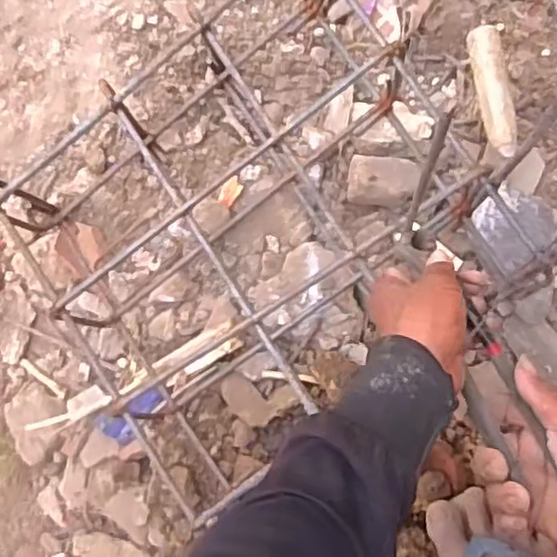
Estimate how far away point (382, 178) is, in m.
0.70
